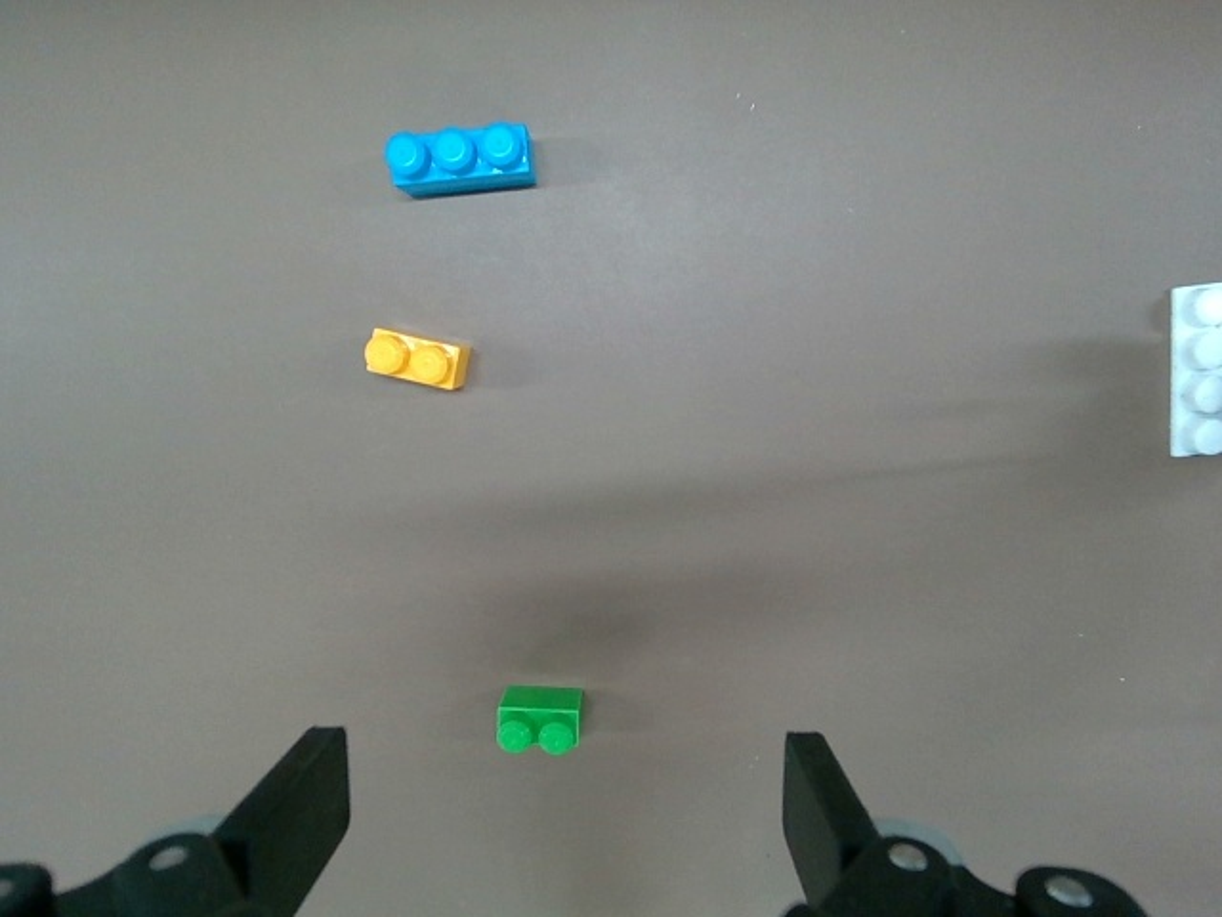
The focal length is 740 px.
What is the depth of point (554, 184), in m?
0.533
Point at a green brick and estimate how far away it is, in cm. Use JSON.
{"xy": [541, 717], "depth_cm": 56.4}
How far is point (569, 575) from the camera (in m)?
0.582
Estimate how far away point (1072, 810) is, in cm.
60.9
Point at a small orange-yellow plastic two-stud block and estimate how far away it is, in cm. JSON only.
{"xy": [426, 362], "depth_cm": 51.2}
